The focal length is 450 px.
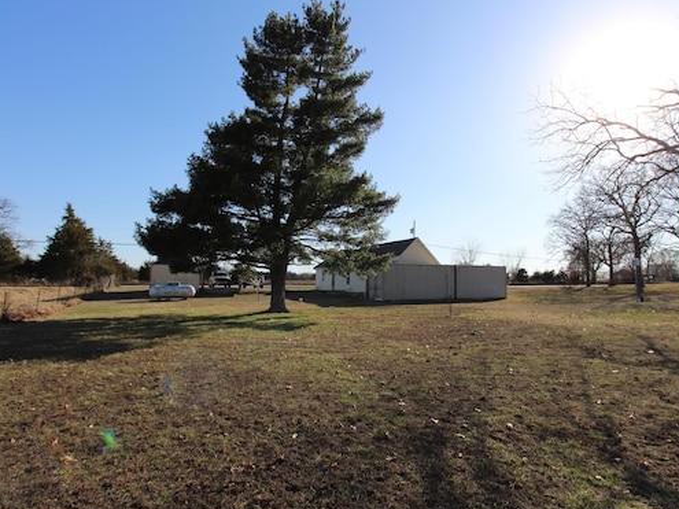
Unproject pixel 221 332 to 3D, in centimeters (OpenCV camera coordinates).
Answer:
(-322, 216, 1240)

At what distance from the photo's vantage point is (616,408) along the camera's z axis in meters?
5.30

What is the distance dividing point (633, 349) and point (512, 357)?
273 cm

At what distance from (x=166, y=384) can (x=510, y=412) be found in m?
4.83

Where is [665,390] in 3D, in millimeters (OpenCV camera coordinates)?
(4548, 1890, 5930)

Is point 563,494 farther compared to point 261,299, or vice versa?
point 261,299

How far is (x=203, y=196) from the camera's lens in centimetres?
1594

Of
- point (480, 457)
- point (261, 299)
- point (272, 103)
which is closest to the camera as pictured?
point (480, 457)

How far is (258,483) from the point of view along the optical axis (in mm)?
3654

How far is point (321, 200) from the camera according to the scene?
54.0 ft

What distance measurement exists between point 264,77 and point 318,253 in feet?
23.4

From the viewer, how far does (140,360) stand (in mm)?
8586

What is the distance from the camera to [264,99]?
1765 centimetres

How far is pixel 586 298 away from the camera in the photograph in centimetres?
3010

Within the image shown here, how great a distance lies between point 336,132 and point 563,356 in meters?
12.2

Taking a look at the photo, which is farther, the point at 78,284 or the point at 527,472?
the point at 78,284

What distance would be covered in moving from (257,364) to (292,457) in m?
4.04

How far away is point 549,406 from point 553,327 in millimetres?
7697

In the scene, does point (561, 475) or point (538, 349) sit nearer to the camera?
point (561, 475)

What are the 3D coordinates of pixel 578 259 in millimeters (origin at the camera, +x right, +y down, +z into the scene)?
(29256, 672, 53179)

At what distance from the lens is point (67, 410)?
5516 mm

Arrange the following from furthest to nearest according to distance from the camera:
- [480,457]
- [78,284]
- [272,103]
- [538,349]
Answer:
[78,284], [272,103], [538,349], [480,457]

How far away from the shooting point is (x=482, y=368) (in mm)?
7470
